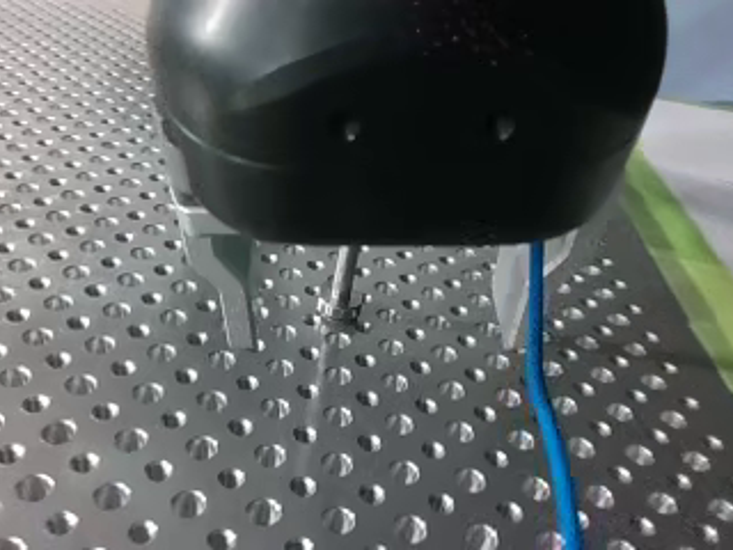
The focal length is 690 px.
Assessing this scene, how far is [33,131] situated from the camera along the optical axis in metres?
0.356

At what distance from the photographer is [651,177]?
18.20 inches

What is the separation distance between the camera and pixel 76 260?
264 millimetres

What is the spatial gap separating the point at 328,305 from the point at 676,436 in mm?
130

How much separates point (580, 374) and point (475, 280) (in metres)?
0.066

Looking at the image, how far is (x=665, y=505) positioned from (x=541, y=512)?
4.2 centimetres

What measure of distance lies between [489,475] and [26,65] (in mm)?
390

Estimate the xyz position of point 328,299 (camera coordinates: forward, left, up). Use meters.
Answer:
(0.274, 0.015, -0.009)

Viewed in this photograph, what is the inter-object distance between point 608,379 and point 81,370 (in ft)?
0.616

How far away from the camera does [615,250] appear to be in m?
0.357

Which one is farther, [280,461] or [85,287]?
[85,287]

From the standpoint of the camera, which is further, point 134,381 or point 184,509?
point 134,381

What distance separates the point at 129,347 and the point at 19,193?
117mm

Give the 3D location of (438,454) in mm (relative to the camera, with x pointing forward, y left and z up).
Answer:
(216, -22, -56)

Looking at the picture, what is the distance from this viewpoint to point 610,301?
31.3cm

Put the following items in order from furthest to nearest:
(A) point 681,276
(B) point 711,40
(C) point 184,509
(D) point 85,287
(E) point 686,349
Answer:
1. (B) point 711,40
2. (A) point 681,276
3. (E) point 686,349
4. (D) point 85,287
5. (C) point 184,509

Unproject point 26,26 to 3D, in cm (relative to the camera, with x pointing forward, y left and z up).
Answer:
(50.3, 24.8, 18.1)

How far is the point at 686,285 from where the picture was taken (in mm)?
340

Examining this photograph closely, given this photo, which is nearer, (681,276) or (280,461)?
(280,461)

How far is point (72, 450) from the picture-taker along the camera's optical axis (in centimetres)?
18.8

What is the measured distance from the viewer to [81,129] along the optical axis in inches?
14.43

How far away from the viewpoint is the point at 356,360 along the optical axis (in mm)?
247

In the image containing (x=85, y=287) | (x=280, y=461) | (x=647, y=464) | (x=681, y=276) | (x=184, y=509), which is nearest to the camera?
(x=184, y=509)
